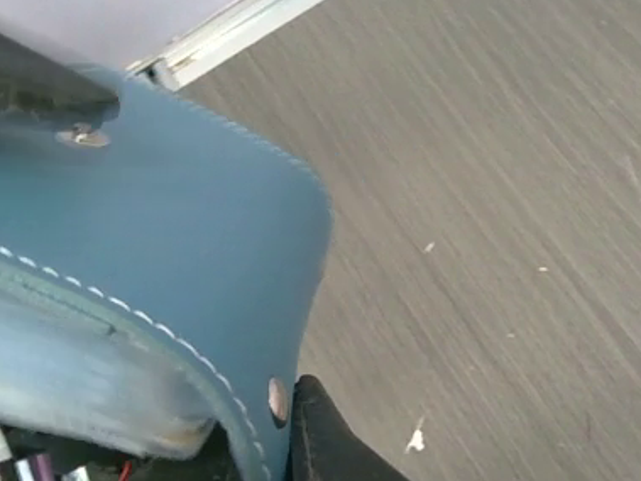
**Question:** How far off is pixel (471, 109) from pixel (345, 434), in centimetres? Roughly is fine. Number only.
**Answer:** 42

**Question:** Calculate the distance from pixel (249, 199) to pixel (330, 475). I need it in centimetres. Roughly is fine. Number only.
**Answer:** 7

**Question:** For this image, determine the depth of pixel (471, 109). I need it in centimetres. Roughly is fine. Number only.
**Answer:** 50

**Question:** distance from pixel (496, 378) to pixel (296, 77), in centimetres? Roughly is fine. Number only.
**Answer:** 26

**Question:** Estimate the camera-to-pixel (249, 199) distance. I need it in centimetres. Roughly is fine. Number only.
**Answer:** 14

